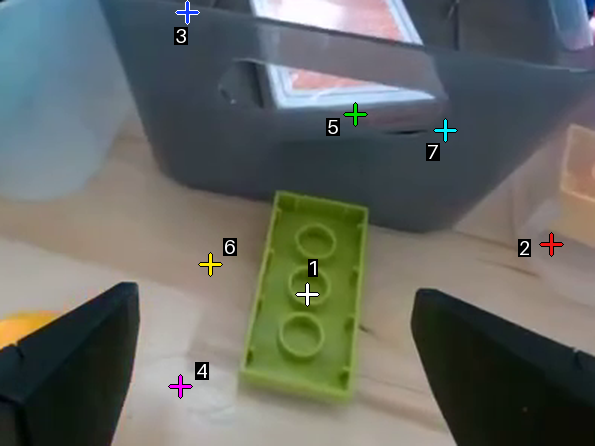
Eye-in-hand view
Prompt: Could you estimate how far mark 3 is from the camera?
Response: 11.5 centimetres

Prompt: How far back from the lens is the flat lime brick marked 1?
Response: 15.7 centimetres

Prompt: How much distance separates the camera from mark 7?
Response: 13.6 centimetres

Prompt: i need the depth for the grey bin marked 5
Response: 13.9 centimetres

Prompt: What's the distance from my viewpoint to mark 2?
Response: 18.5 centimetres

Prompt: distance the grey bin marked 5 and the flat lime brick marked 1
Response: 5.7 centimetres

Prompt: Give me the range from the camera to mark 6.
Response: 16.8 centimetres

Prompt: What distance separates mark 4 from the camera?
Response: 14.5 centimetres

